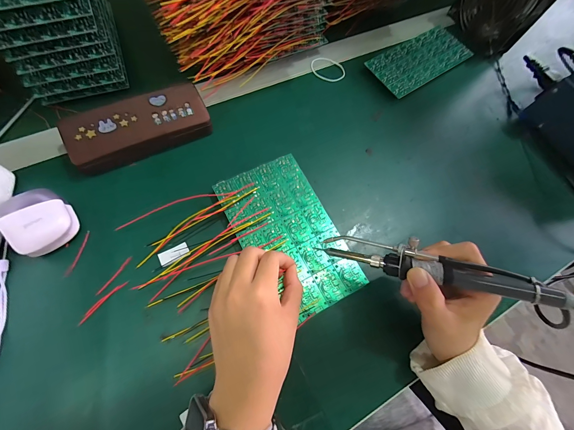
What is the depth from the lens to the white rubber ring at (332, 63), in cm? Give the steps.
Edges: (311, 62), (344, 77)
True size parallel to the image plane ≈ 5.4 cm
Size in the image = √((344 − 311)² + (77 − 62)²) = 36 px
Focal length ≈ 270 px
Depth = focal length × true size ÷ size in the image = 270 × 5.4 ÷ 36 = 40.5 cm
